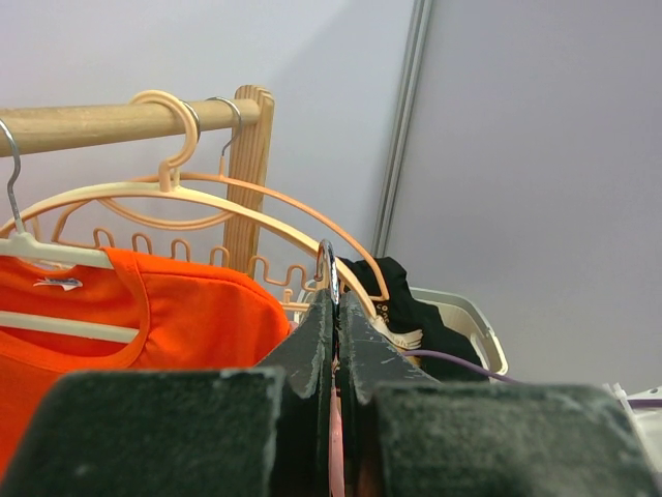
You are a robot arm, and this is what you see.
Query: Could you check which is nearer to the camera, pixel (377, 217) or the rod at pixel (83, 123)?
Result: the rod at pixel (83, 123)
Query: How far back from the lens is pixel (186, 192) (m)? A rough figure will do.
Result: 0.38 meters
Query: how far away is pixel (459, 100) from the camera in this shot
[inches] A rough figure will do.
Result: 32 inches
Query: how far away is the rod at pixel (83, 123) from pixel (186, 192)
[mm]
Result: 115 millimeters
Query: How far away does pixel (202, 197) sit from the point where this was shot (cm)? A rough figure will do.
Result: 38 centimeters
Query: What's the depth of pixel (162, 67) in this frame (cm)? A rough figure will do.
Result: 54 centimeters
